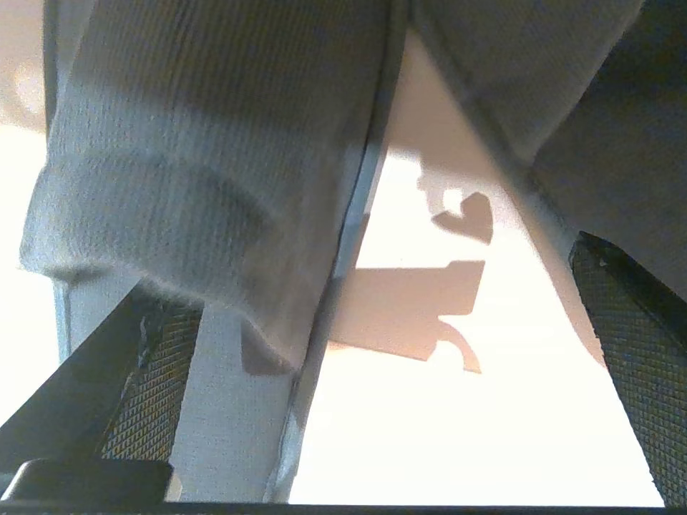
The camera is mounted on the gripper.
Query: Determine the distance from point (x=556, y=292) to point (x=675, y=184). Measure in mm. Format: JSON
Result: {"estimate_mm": 49}
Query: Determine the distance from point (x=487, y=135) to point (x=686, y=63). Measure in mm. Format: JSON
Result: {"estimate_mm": 64}
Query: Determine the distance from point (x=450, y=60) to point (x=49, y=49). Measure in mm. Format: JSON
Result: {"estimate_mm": 122}
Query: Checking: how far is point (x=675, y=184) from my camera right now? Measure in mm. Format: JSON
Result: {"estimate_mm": 139}
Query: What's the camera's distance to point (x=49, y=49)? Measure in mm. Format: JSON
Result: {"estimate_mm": 142}
